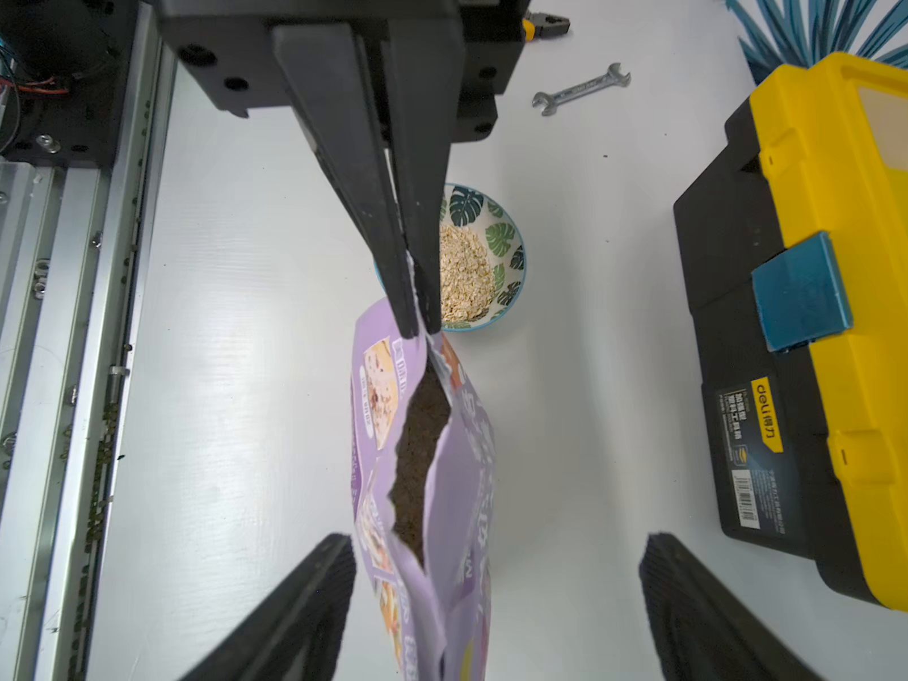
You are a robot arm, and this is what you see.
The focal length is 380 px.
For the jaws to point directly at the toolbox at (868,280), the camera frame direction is up.
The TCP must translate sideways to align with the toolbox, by 229 mm right.
